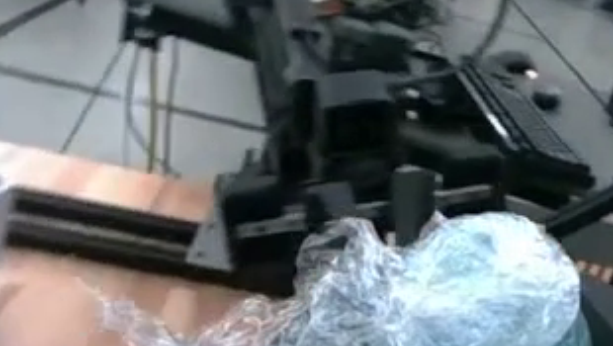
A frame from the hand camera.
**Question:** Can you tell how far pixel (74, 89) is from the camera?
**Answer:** It's roughly 293.1 centimeters from the lens.

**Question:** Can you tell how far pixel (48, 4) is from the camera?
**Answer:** It's roughly 375.9 centimeters from the lens.

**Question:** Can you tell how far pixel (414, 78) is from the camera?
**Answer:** It's roughly 99.2 centimeters from the lens.

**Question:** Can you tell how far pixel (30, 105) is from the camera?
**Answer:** It's roughly 272.7 centimeters from the lens.

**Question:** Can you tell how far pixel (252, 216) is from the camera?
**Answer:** It's roughly 43.1 centimeters from the lens.

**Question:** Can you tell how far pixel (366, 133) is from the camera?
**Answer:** It's roughly 42.2 centimeters from the lens.

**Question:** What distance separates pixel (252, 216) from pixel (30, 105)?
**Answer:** 252.7 centimeters or so.

